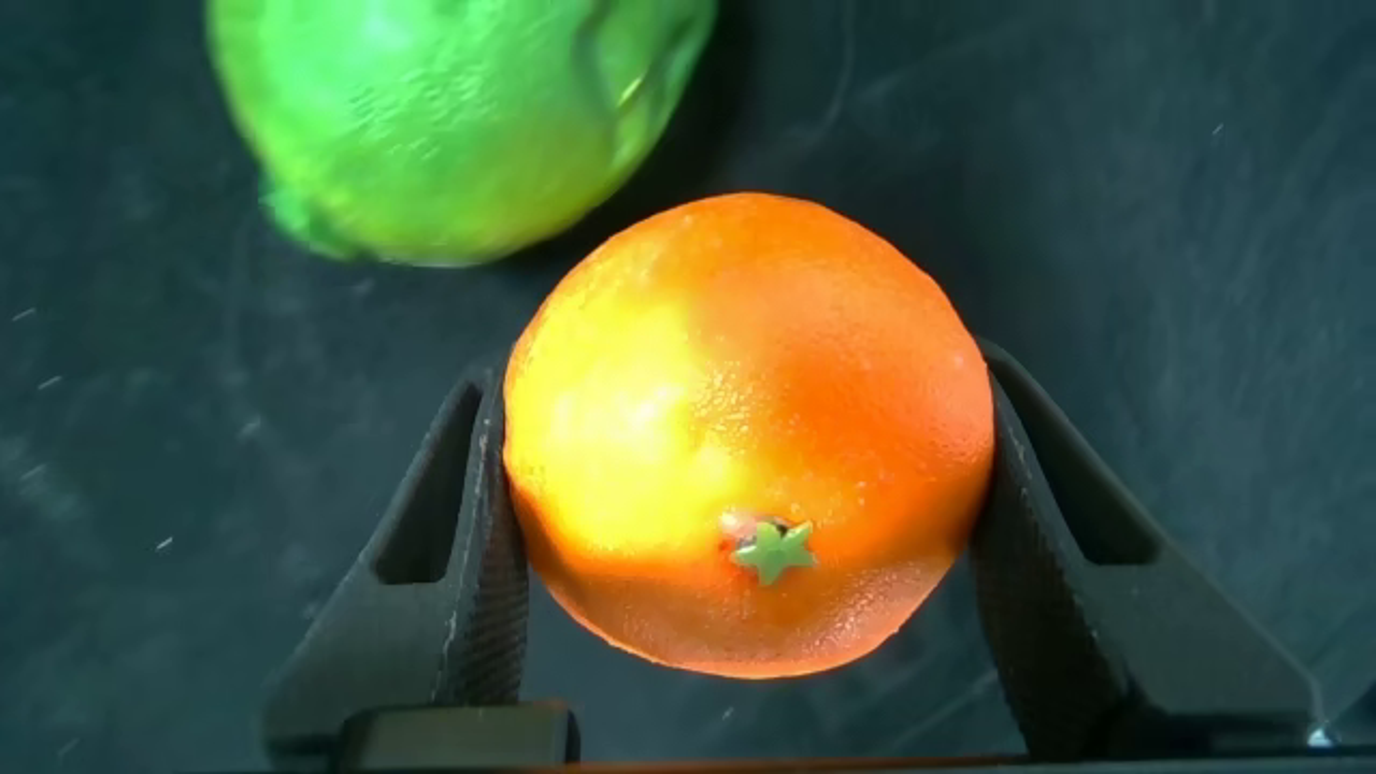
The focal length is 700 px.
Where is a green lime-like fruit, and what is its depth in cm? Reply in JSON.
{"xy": [452, 119], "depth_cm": 8.7}
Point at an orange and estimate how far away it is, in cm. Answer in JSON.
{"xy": [747, 452], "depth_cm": 7.6}
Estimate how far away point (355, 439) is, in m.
0.147
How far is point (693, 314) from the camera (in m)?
0.080
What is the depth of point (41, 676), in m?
0.139
